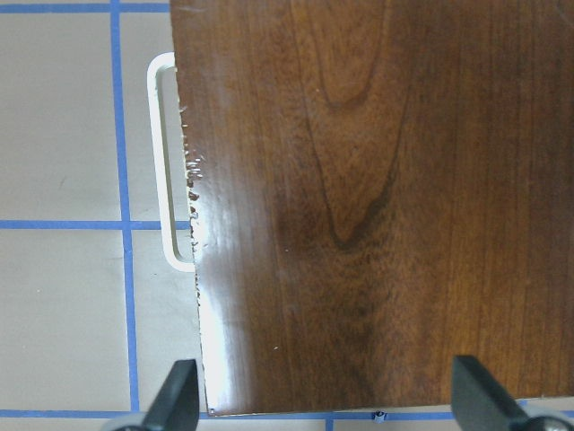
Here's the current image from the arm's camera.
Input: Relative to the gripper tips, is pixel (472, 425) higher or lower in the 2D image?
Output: Lower.
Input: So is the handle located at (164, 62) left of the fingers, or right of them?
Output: Left.
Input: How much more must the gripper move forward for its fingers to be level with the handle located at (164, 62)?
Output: ~169 millimetres.
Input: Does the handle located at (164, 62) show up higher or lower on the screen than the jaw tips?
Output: Higher.
